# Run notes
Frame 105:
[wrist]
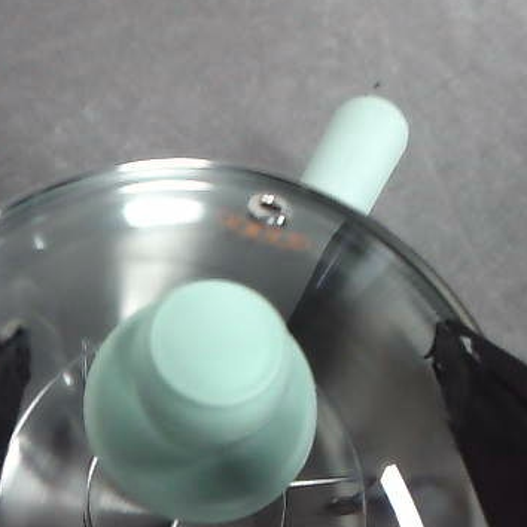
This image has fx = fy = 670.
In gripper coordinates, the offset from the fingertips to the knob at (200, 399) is 0.7 cm to the left, 0.9 cm down and 0.4 cm back.
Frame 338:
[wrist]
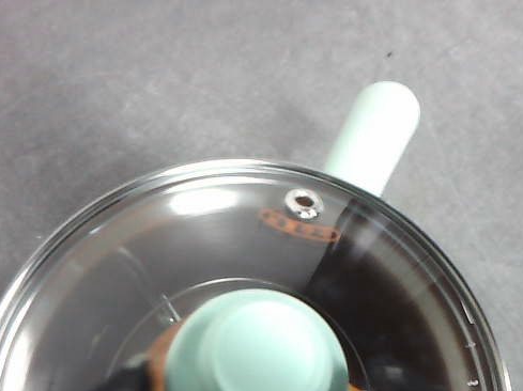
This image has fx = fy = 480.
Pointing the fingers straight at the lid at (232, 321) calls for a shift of 0.8 cm to the left and 1.8 cm up.
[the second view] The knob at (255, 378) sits 1.7 cm from the gripper's fingertips.
